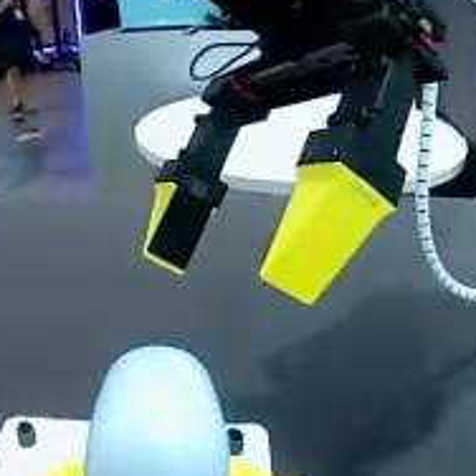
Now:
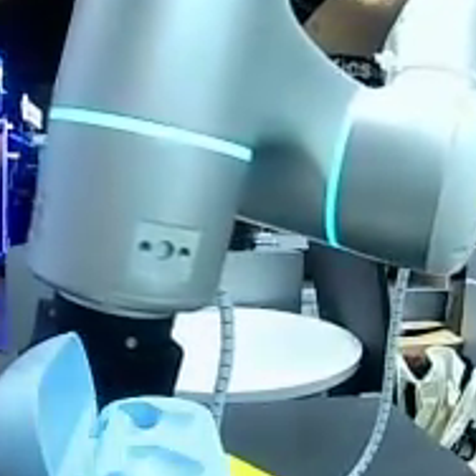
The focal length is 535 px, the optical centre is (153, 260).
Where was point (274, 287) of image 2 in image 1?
hidden
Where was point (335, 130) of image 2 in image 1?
moved
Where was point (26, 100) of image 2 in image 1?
out of view
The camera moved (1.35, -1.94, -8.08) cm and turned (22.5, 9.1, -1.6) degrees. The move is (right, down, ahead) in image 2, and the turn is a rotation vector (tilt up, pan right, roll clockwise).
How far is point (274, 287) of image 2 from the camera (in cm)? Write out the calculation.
In image 1: hidden, so can't triangulate
Depth by eye ≈ 155.9 cm
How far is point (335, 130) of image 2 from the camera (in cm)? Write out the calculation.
In image 1: it moved, so can't triangulate
Depth by eye ≈ 24.5 cm
